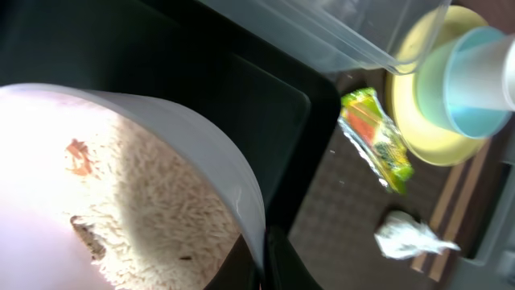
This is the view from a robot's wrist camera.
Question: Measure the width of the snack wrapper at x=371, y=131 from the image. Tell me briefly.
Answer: 5.3 cm or so.

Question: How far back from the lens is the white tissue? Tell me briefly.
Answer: Looks like 31.2 cm.

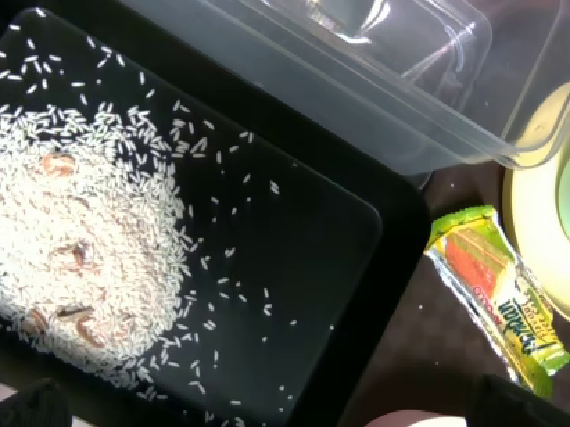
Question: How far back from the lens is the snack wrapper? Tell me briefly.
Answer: Looks like 29.6 cm.

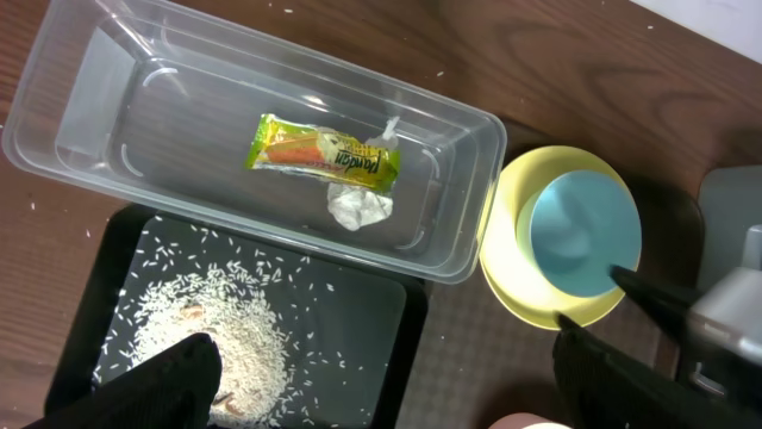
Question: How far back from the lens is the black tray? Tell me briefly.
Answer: Looks like 37.5 cm.

